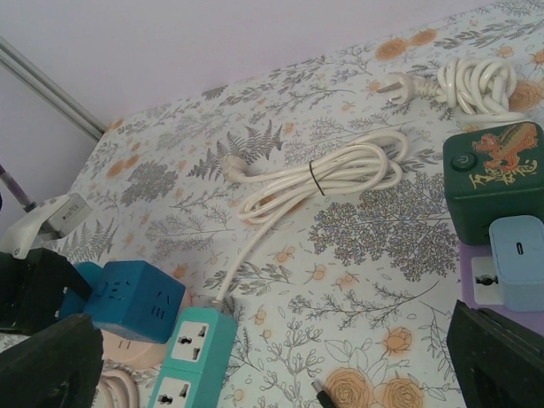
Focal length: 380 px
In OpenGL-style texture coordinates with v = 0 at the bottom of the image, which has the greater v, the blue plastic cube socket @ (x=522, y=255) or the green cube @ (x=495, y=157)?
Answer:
The green cube.
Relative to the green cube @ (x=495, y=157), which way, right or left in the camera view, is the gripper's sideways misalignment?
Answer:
Left.
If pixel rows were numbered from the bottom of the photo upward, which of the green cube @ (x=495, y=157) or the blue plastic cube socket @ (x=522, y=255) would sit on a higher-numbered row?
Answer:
The green cube.
